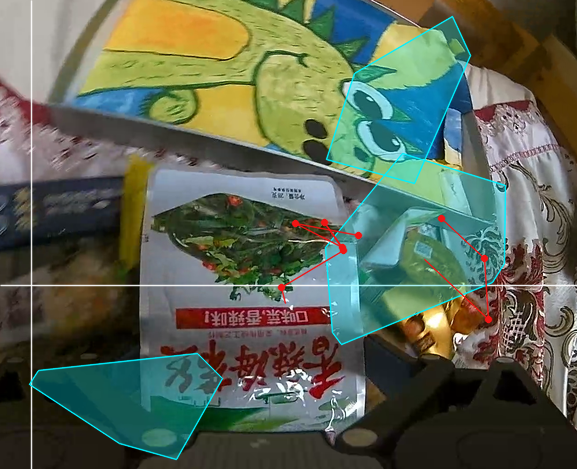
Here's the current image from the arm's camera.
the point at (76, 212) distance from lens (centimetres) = 13.8
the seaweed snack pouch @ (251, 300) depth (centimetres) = 13.1
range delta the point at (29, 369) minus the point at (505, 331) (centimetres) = -18.5
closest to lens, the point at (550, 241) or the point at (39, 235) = point at (39, 235)
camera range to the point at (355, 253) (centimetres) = 15.4
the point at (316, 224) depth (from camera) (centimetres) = 15.3
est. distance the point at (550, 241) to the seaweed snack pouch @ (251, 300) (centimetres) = 37.9
